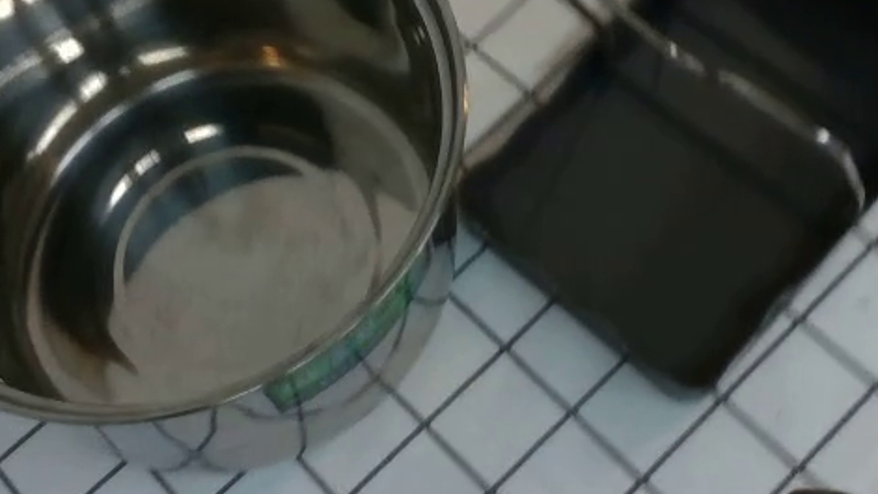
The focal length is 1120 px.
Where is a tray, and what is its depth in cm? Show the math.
Pixel: (651, 237)
Edge pixels: (608, 23), (846, 232)
Size in the image = √((846 − 608)² + (232 − 23)²) = 317 px
Real size ≈ 15.2 cm
Distance from the camera = focal length × real size / size in the image = 1120 × 15.2 / 317 = 53.7 cm
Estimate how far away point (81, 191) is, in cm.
54.2
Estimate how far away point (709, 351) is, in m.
0.488
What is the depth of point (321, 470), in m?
0.489
